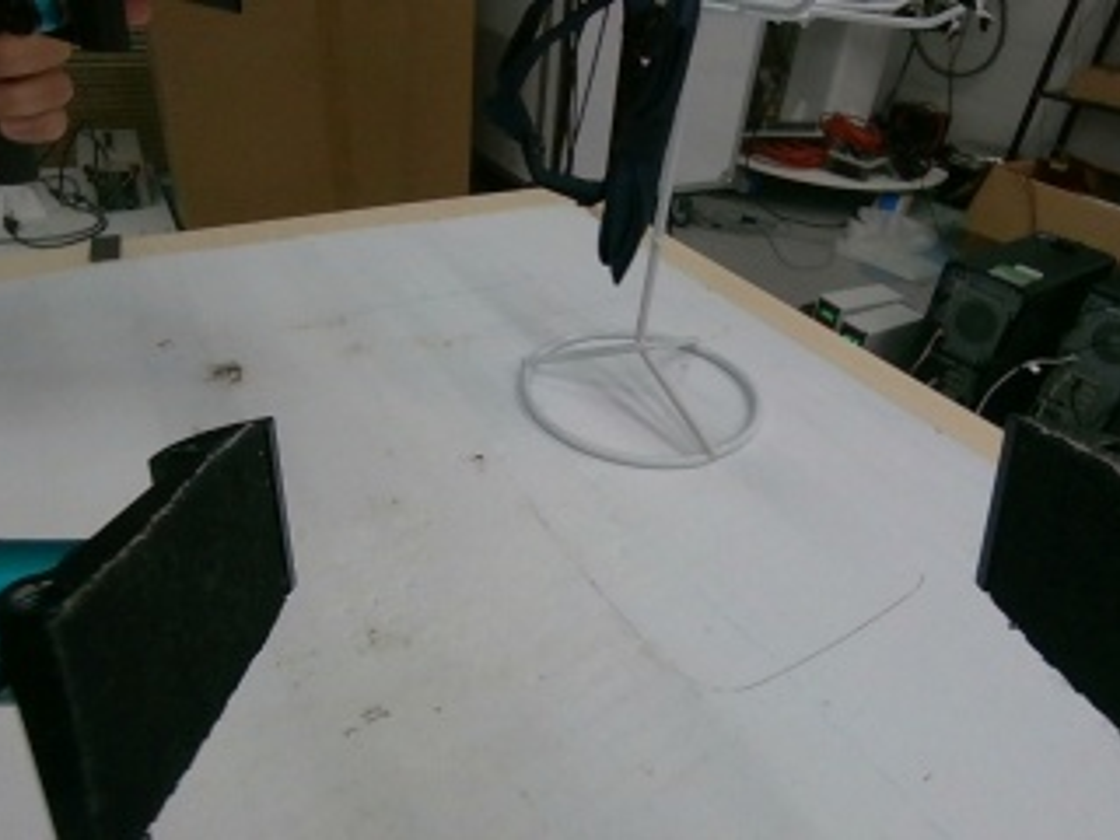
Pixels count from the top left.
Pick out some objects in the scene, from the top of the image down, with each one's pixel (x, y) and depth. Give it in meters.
1. large cardboard box: [271, 110]; 1.866 m
2. black computer tower: [999, 309]; 1.426 m
3. white wire stand: [694, 432]; 0.398 m

